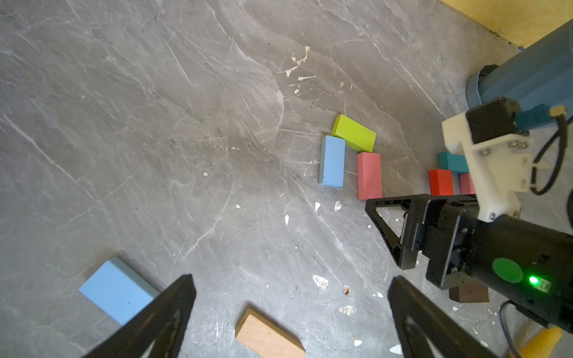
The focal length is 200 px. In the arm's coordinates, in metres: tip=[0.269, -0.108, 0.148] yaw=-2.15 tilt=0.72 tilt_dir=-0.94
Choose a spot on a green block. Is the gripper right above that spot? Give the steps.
Green block: at (349, 129)
Going straight down, the gripper lands at: (251, 246)
Offset right in the image ~ 0.127 m
Offset up in the image ~ 0.139 m
Image right, in the arm's axes = (cos(yaw), sin(yaw)) = (cos(-2.15), sin(-2.15)) = (-0.547, -0.837)
Image up, in the arm's axes = (-sin(yaw), cos(yaw)) = (0.837, -0.547)
Move = offset right * image right + offset up * image up = 0.127 * (-0.547, -0.837) + 0.139 * (0.837, -0.547) = (0.047, -0.182) m
Goal = tip + move = (0.269, -0.108) + (0.047, -0.182) = (0.316, -0.290) m
Length of the move = sqrt(0.047**2 + (-0.182)**2) = 0.188 m
Lined up (within 0.02 m)? 0.188 >= 0.02, so no
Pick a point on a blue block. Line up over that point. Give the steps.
Blue block: at (116, 288)
Going straight down, the gripper lands at: (251, 246)
Offset right in the image ~ -0.120 m
Offset up in the image ~ -0.027 m
Image right, in the arm's axes = (cos(yaw), sin(yaw)) = (cos(-2.15), sin(-2.15)) = (-0.547, -0.837)
Image up, in the arm's axes = (-sin(yaw), cos(yaw)) = (0.837, -0.547)
Move = offset right * image right + offset up * image up = -0.120 * (-0.547, -0.837) + (-0.027) * (0.837, -0.547) = (0.043, 0.115) m
Goal = tip + move = (0.269, -0.108) + (0.043, 0.115) = (0.312, 0.007) m
Length of the move = sqrt(0.043**2 + 0.115**2) = 0.123 m
Already lined up (within 0.02 m)? 0.123 >= 0.02, so no
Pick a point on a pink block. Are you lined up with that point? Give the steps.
Pink block: at (369, 159)
Going straight down, the gripper lands at: (251, 246)
Offset right in the image ~ 0.155 m
Offset up in the image ~ 0.101 m
Image right, in the arm's axes = (cos(yaw), sin(yaw)) = (cos(-2.15), sin(-2.15)) = (-0.547, -0.837)
Image up, in the arm's axes = (-sin(yaw), cos(yaw)) = (0.837, -0.547)
Move = offset right * image right + offset up * image up = 0.155 * (-0.547, -0.837) + 0.101 * (0.837, -0.547) = (0.000, -0.185) m
Goal = tip + move = (0.269, -0.108) + (0.000, -0.185) = (0.269, -0.293) m
Length of the move = sqrt(0.000**2 + (-0.185)**2) = 0.185 m
Lined up (within 0.02 m)? 0.185 >= 0.02, so no
